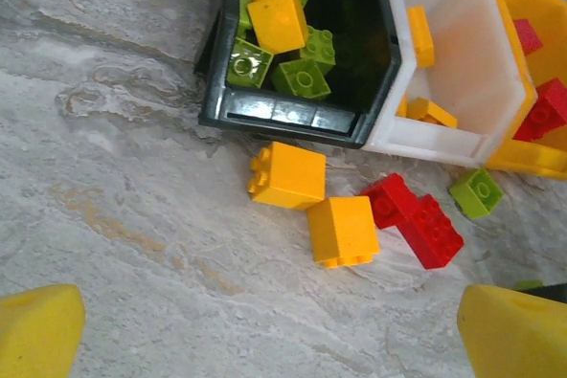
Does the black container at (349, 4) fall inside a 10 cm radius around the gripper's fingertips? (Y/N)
N
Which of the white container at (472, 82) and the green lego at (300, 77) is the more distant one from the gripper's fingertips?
the white container
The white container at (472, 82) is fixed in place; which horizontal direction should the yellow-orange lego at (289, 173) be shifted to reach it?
right
